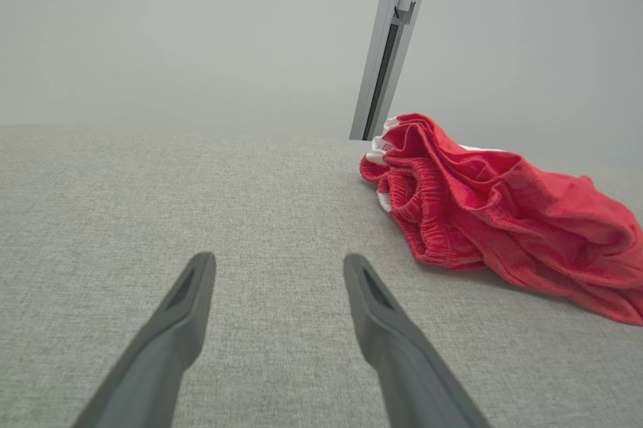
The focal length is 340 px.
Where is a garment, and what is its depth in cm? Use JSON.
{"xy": [507, 215], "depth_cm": 18.4}
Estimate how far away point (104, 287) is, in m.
0.185
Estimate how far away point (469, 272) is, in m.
0.218
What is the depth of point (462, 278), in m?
0.213
